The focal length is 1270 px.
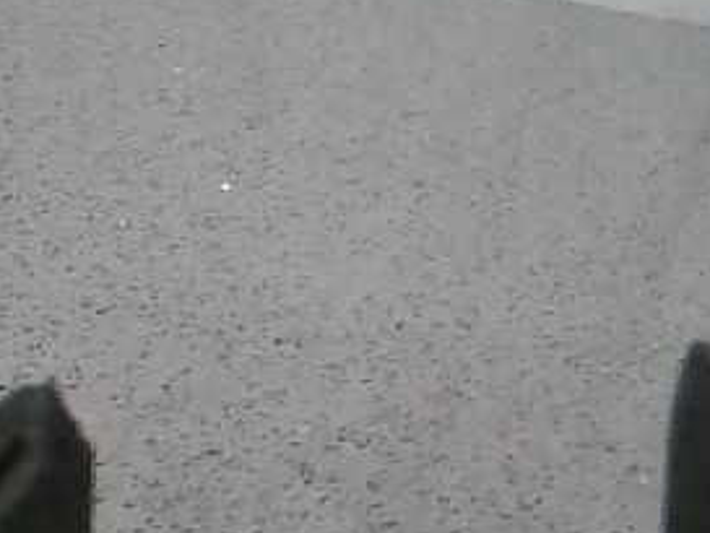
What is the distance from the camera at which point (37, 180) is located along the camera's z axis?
0.496 meters

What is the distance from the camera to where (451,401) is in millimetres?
419

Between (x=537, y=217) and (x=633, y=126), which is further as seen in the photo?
(x=633, y=126)

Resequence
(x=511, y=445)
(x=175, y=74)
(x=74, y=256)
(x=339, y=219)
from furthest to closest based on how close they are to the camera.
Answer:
(x=175, y=74)
(x=339, y=219)
(x=74, y=256)
(x=511, y=445)

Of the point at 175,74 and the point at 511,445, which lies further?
the point at 175,74

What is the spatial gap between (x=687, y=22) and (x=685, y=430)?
0.667 m

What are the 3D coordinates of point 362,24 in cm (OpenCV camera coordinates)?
(0.4, -12.9, 67.3)

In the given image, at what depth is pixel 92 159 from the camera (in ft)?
1.691

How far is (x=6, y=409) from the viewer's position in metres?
0.111

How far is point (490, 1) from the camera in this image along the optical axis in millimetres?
731

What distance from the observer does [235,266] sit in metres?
0.467

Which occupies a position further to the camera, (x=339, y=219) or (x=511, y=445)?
(x=339, y=219)

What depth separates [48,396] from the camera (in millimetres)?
114

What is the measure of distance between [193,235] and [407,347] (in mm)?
96

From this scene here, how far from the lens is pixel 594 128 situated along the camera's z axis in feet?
1.996

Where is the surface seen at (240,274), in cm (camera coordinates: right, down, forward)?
(-4.1, 0.3, 46.2)

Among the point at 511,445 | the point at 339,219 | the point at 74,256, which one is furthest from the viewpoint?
the point at 339,219

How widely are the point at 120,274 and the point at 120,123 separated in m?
0.112

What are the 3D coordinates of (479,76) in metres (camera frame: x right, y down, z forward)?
(0.063, -0.096, 0.638)

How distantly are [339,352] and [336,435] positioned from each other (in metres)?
0.042

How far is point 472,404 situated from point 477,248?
0.097 metres

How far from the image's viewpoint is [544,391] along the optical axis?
43.1cm

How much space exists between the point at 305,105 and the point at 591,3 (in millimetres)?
243
